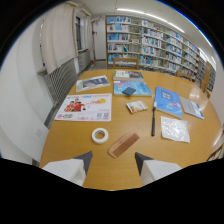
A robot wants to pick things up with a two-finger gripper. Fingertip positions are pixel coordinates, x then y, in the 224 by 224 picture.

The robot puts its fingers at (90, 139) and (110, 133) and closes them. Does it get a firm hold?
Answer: Yes

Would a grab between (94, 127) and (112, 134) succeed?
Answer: No

